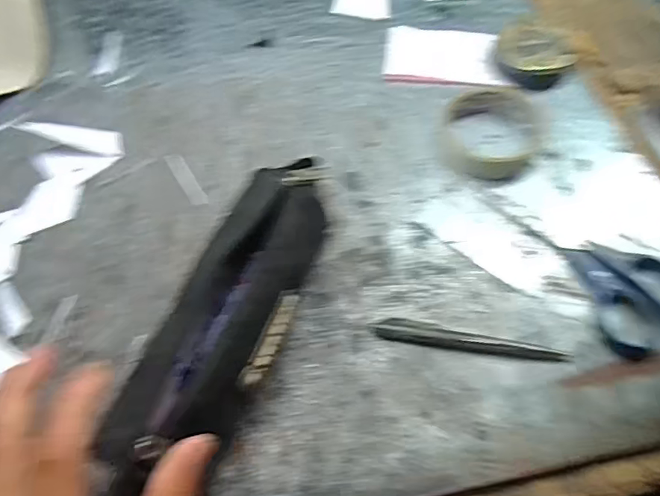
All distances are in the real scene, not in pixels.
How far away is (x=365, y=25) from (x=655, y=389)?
41.6 cm

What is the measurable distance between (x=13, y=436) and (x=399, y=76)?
414 mm

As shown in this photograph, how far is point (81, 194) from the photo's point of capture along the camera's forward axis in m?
0.43

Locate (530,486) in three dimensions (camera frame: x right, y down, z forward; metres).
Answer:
(0.124, 0.147, 0.314)

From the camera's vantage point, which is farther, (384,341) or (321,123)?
(321,123)

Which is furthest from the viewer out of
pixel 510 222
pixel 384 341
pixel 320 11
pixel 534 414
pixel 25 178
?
pixel 320 11

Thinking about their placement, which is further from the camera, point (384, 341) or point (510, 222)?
point (510, 222)

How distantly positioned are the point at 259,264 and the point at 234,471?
0.13 metres

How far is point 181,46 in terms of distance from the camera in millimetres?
527

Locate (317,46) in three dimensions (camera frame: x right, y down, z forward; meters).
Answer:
(-0.013, -0.204, 0.516)

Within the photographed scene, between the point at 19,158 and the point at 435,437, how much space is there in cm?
41.8

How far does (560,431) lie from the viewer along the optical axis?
317mm

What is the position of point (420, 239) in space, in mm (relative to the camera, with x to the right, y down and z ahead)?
(72, -7, 403)

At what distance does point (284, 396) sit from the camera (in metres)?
0.35

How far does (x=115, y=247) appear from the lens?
40.5 cm

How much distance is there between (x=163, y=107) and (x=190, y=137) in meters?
0.05

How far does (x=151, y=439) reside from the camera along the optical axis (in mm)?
266

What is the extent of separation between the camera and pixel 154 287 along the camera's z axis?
390mm

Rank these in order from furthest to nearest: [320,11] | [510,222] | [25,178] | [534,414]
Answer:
1. [320,11]
2. [25,178]
3. [510,222]
4. [534,414]

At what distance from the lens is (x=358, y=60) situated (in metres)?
0.50

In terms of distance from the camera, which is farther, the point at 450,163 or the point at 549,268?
the point at 450,163

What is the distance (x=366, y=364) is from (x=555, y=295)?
0.479 feet

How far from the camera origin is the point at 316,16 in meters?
0.54
